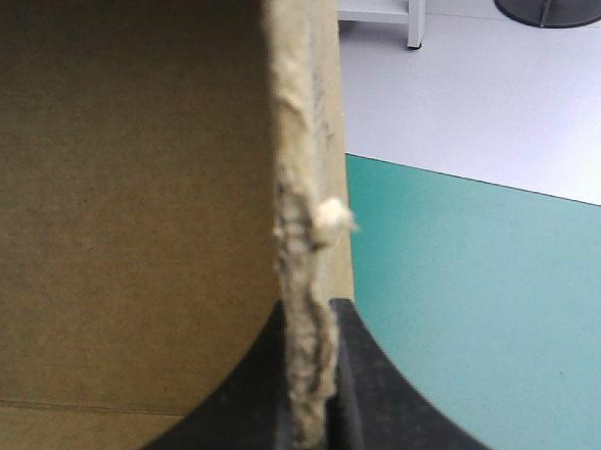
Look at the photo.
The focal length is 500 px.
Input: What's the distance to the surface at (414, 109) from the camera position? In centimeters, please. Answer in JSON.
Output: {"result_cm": 192}
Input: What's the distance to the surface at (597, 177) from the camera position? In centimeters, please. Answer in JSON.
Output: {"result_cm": 163}
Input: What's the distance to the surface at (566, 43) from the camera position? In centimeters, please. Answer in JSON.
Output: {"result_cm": 204}
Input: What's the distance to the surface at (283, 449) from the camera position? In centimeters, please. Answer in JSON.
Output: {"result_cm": 6}
